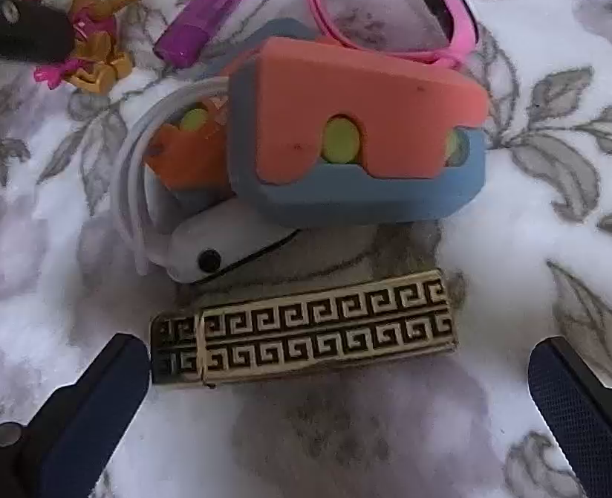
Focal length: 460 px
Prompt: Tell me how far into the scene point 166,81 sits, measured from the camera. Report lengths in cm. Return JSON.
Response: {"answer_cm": 16.3}

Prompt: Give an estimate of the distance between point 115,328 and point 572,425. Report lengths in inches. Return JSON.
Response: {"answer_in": 5.1}

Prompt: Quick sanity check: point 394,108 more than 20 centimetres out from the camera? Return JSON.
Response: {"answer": false}

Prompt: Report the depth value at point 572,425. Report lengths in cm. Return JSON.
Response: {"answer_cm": 8.1}

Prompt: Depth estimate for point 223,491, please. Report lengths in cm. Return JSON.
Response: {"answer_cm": 11.4}

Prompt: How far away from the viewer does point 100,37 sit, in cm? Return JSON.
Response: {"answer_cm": 14.7}

